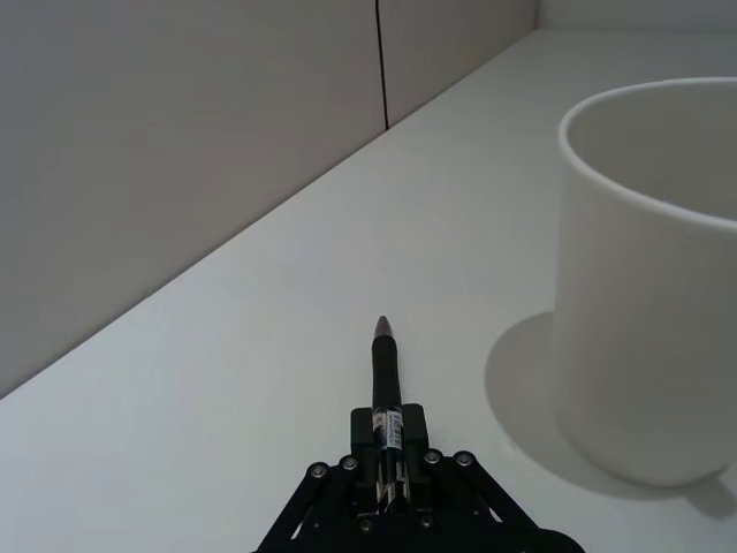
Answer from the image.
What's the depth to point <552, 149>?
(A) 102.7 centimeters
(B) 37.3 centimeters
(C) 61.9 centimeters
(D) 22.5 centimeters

(B) 37.3 centimeters

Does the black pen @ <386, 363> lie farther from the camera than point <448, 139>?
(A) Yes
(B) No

(B) No

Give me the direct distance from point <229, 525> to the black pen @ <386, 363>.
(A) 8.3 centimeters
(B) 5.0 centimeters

(A) 8.3 centimeters

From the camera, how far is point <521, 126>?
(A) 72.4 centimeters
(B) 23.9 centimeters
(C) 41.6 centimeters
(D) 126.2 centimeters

(C) 41.6 centimeters

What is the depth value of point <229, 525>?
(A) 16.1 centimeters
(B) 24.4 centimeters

(A) 16.1 centimeters

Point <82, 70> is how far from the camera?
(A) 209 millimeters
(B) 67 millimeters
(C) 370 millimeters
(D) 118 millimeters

(A) 209 millimeters

